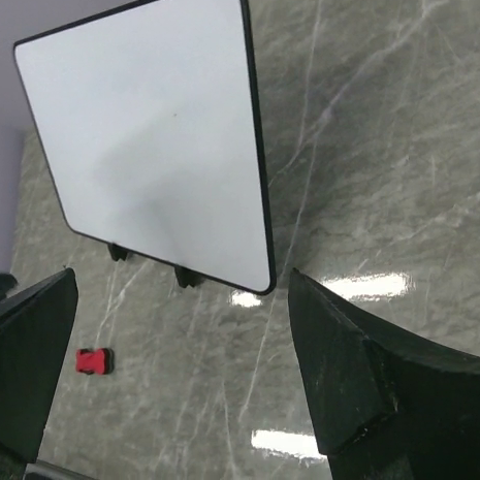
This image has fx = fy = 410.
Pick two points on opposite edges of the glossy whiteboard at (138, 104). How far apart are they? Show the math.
Physical span ≈ 29.7 cm
Endpoints: (128, 5), (155, 258)
Apparent span = √((155 − 128)² + (258 − 5)²) = 254 px
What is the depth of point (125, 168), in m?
0.512
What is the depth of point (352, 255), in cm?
40.1
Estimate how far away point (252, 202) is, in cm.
38.7
